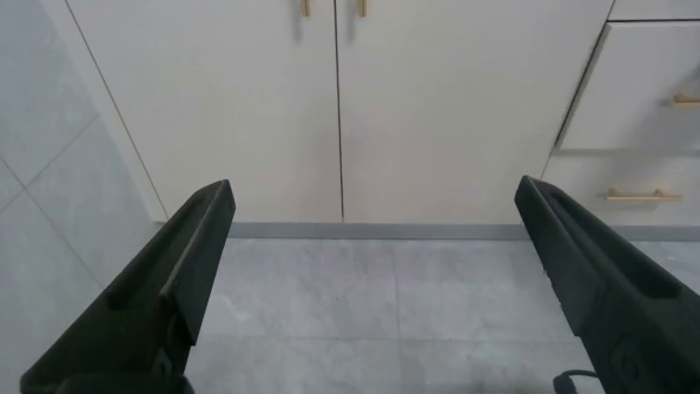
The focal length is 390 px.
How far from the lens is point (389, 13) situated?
1.952ft

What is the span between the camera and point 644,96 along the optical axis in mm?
688

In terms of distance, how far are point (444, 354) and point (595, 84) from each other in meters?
0.59

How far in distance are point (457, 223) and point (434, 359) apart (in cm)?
32.0

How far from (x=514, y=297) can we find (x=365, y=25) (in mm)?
686

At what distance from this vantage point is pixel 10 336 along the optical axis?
505mm

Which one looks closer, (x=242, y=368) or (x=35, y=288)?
(x=35, y=288)

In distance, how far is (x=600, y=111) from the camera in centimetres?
70.9

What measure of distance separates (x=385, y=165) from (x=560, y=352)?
542 mm

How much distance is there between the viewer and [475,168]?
80.2 centimetres

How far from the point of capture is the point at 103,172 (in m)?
0.71

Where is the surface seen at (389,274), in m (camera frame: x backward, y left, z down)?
(-0.945, -0.098, 0.193)

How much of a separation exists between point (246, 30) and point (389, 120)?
29.2cm

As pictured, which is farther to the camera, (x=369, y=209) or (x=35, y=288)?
(x=369, y=209)

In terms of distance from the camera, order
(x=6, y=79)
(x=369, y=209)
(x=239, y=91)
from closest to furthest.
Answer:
(x=6, y=79) < (x=239, y=91) < (x=369, y=209)

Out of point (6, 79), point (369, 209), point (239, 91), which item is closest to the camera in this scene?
point (6, 79)

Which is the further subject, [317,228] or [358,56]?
[317,228]

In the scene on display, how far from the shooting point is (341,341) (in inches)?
31.85

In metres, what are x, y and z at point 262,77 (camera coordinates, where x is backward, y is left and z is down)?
(-0.666, 0.153, -0.208)

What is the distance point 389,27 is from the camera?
60.9 centimetres

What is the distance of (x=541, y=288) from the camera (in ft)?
2.97

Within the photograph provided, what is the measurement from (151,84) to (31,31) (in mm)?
171

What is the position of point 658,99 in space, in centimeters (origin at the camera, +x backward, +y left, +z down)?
(-69.4, -56.6, -17.9)
